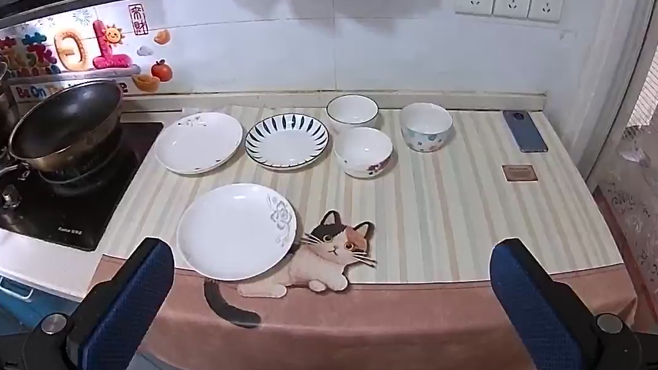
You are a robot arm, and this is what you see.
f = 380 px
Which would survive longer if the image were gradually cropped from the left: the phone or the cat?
The phone
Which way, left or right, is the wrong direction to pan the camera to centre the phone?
Left
